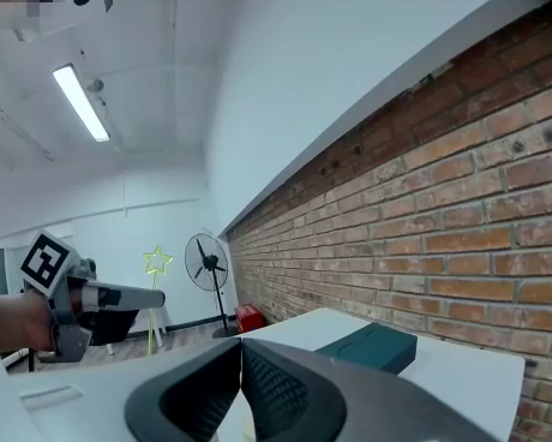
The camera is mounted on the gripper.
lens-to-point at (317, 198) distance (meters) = 0.85
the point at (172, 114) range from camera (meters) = 2.14
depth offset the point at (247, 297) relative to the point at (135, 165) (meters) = -0.39
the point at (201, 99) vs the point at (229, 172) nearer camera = point at (229, 172)
